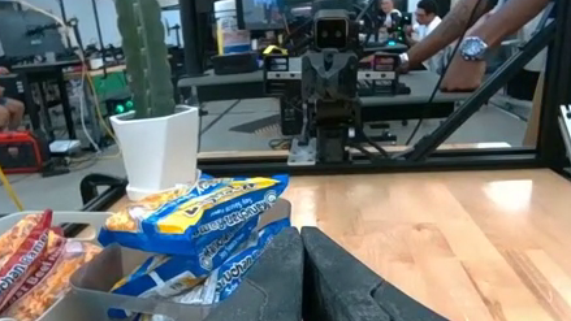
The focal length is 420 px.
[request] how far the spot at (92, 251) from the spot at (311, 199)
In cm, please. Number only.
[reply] 36.1
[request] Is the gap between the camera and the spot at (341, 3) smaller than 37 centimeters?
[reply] No.
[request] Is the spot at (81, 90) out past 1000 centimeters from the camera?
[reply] No.
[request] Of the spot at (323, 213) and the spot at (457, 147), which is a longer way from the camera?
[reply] spot at (457, 147)
